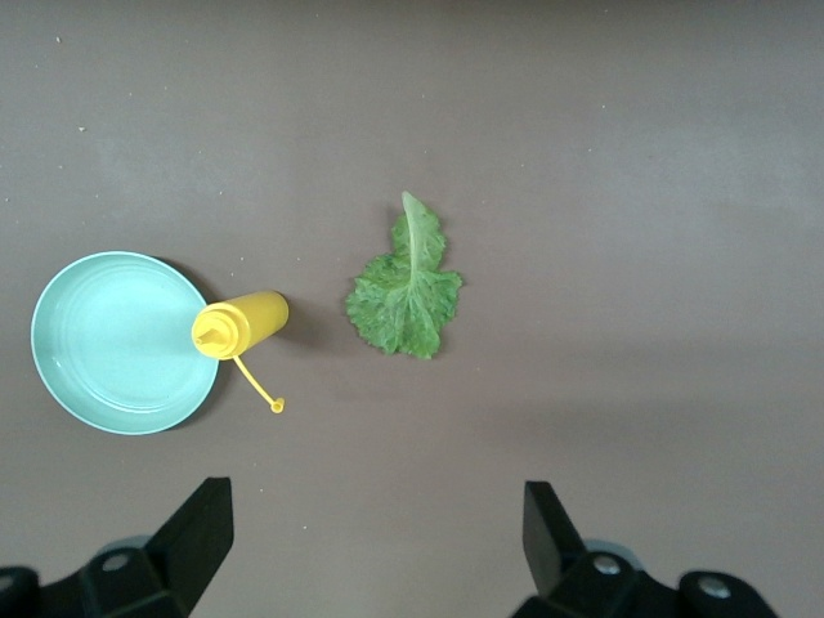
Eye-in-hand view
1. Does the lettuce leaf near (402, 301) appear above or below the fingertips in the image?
above
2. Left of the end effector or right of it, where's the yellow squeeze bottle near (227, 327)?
left
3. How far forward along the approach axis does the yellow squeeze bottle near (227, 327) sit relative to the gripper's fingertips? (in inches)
9 in
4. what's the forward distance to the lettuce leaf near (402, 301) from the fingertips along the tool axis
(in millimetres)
369 mm
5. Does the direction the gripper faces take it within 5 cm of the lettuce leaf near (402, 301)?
yes
